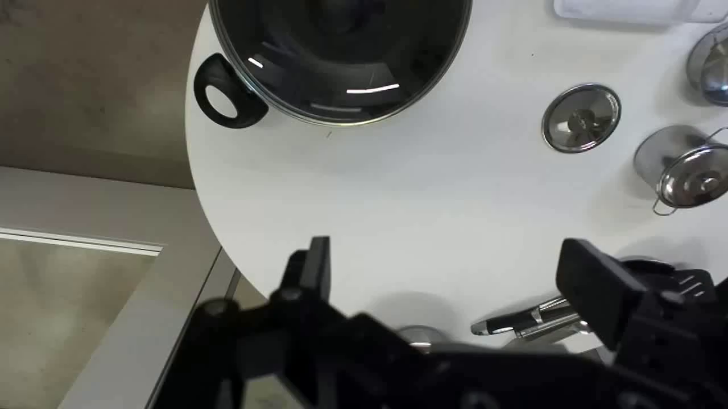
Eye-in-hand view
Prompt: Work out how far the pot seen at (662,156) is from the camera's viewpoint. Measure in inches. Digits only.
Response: 21.8

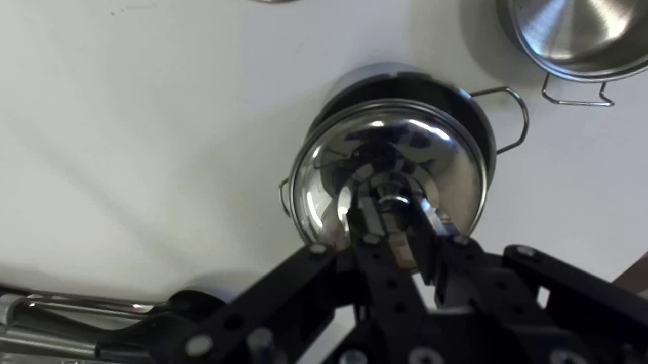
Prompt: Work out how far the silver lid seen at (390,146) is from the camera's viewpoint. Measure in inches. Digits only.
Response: 6.9

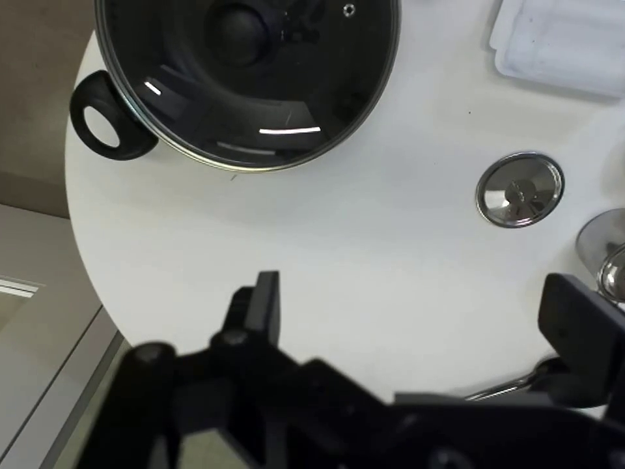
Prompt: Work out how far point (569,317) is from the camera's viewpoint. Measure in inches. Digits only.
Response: 5.6

